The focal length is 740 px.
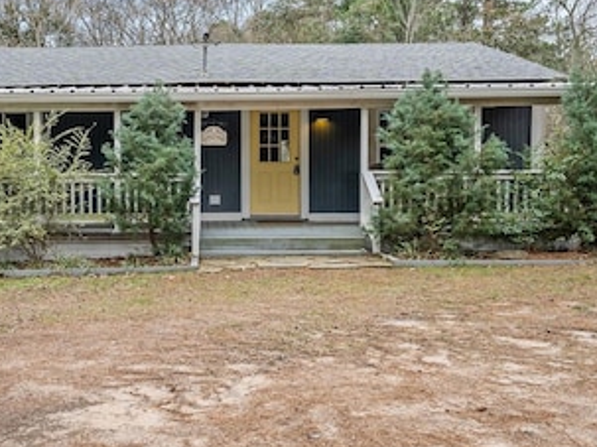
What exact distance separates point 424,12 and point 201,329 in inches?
762

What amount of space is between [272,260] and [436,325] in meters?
4.35

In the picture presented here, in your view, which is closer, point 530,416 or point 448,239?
point 530,416

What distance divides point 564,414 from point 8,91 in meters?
9.48

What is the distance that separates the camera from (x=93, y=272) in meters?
9.46

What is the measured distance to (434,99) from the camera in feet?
34.0

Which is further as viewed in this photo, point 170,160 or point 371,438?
point 170,160

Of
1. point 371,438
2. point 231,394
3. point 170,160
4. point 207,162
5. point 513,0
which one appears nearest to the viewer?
point 371,438

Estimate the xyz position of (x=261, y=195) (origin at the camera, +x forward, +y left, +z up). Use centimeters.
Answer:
(1275, 67, 48)

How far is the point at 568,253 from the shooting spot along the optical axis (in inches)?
436

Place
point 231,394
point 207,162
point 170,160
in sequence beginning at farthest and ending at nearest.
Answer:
point 207,162 → point 170,160 → point 231,394

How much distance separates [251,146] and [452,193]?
12.3 feet

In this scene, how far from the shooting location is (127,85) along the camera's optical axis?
38.8 feet

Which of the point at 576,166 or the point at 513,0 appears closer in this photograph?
the point at 576,166

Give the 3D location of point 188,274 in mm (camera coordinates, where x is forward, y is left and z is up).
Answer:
(9428, 1426, -656)

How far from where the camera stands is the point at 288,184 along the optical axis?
42.1ft

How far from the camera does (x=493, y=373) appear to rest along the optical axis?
4874 millimetres

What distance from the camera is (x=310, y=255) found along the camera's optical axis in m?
11.1

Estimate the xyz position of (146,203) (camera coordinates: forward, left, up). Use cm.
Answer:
(967, 202, 26)

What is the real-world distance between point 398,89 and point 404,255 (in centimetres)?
264

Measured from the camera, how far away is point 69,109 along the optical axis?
1135 centimetres

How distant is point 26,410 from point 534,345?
363cm

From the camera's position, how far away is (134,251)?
1060 cm
